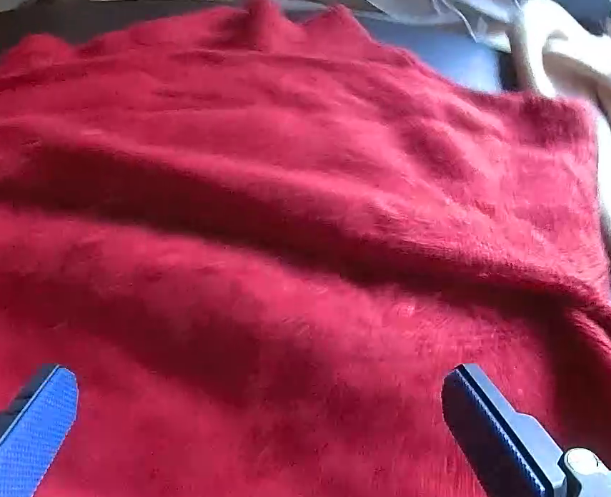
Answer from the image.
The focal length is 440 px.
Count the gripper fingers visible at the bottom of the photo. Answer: Two fingers.
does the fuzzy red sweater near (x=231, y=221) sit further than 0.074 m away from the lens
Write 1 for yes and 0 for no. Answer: 1
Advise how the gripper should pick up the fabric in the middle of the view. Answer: Pinch a raised fold and lift gently.
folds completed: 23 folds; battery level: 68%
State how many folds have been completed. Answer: 23 folds have been completed.
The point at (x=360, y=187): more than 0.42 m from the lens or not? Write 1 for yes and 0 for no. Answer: 0
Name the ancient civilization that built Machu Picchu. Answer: Machu Picchu was built by the Inca civilization.
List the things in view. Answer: A fuzzy red cloth, two gripper fingers with blue pads, a dark surface behind the cloth, and some pale cream material at the top right.
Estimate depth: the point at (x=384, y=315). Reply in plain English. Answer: 0.156 m, roughly.
